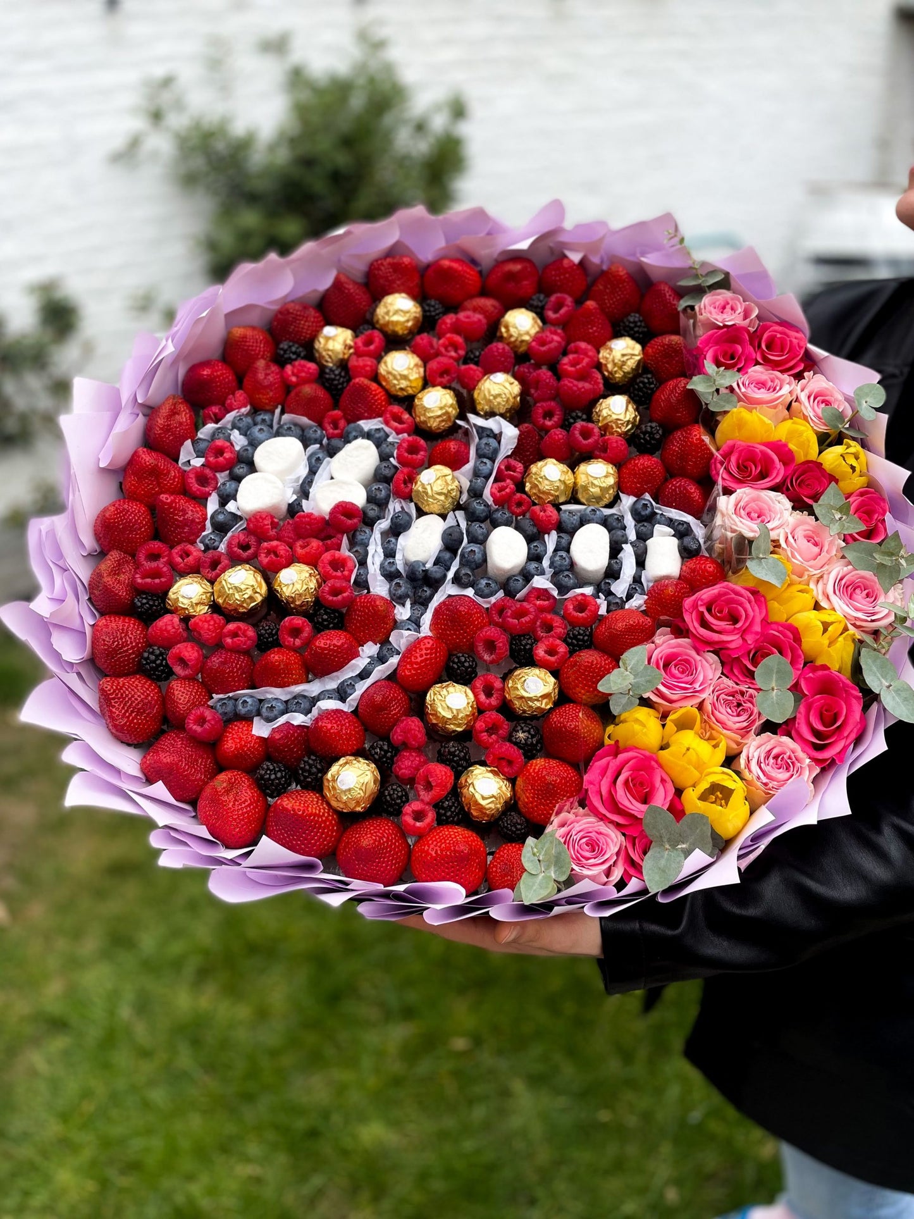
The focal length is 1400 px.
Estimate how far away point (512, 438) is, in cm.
83.2
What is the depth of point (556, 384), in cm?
84.5
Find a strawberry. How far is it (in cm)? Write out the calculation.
Position in the image: (303, 824)
Opposite edges: (269, 806), (339, 840)
Span in pixels = sqrt((339 - 269)**2 + (840 - 806)**2) = 78 px
True span ~ 4.1 cm
Depth = focal length * true span / span in pixels = 1400 * 4.1 / 78 = 73.6 cm
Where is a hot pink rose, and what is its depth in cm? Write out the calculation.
Position in the image: (825, 716)
Opposite edges: (821, 766), (829, 668)
Span in pixels = sqrt((829 - 821)**2 + (766 - 668)**2) = 98 px
True span ~ 5.2 cm
Depth = focal length * true span / span in pixels = 1400 * 5.2 / 98 = 74.3 cm
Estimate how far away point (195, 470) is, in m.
0.819
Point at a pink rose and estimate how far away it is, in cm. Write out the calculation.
Position in the image: (625, 786)
Opposite edges: (584, 780), (674, 791)
Span in pixels = sqrt((674 - 584)**2 + (791 - 780)**2) = 91 px
True span ~ 4.8 cm
Depth = focal length * true span / span in pixels = 1400 * 4.8 / 91 = 73.8 cm
